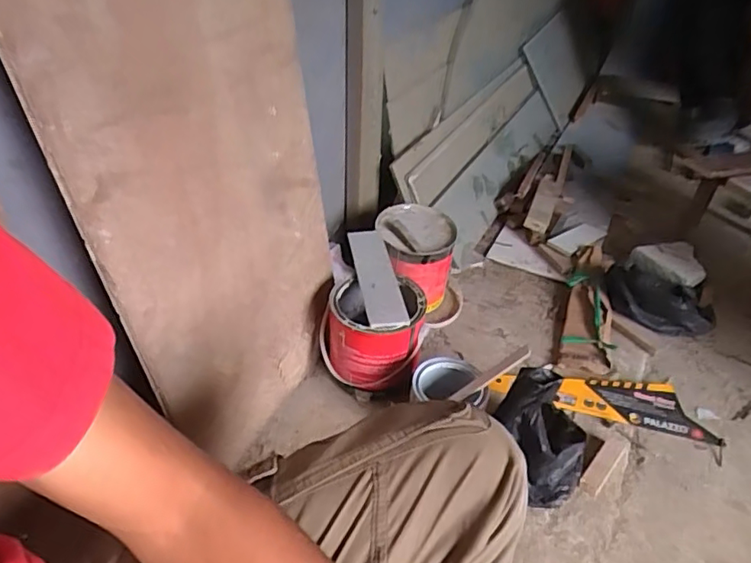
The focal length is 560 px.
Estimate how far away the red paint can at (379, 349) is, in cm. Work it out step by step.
Edge pixels: (355, 279), (355, 388)
Real span ≈ 17.6 cm
Apparent span = 388 − 279 = 109 px
Depth = focal length × real span ÷ apparent span = 560 × 17.6 ÷ 109 = 90.4 cm
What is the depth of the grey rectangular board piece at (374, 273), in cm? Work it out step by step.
Edge pixels: (364, 231), (391, 327)
Real span ≈ 16.1 cm
Apparent span = √((391 − 364)² + (327 − 231)²) = 100 px
Depth = focal length × real span ÷ apparent span = 560 × 16.1 ÷ 100 = 90.2 cm
